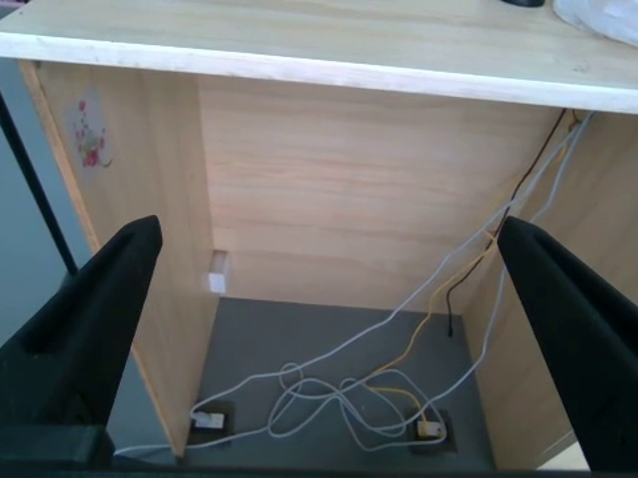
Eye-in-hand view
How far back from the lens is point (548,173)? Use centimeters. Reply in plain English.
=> Around 91.9 cm.
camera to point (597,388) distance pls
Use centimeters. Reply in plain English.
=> Estimated at 9.1 cm.
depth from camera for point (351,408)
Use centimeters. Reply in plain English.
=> 109.6 cm.
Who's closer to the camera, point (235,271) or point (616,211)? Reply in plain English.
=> Point (616,211) is closer to the camera.
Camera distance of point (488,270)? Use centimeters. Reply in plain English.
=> Roughly 114.7 cm from the viewpoint.
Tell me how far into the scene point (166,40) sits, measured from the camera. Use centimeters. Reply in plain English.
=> I'd estimate 30.8 cm.
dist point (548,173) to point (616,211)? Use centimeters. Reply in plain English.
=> Around 19.5 cm, point to point.
